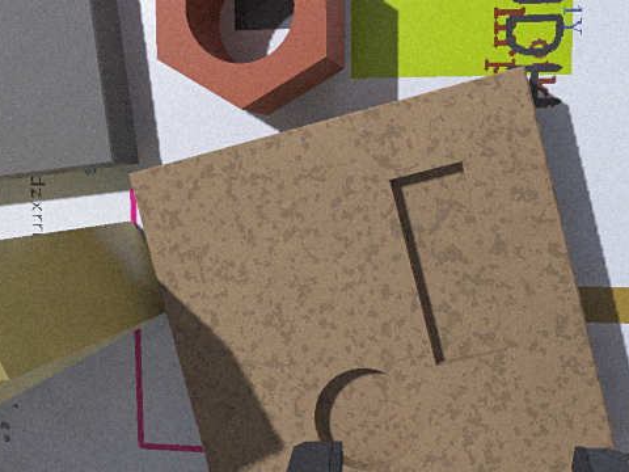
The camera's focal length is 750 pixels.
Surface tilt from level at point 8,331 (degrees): 90°
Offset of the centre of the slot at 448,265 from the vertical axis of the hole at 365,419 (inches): 1.6 inches
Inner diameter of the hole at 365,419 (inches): 0.9 inches
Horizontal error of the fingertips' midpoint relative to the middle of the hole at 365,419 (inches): 1.1 inches
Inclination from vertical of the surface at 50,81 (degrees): 90°
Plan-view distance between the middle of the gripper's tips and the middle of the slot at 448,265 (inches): 0.9 inches
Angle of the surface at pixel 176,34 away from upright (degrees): 90°
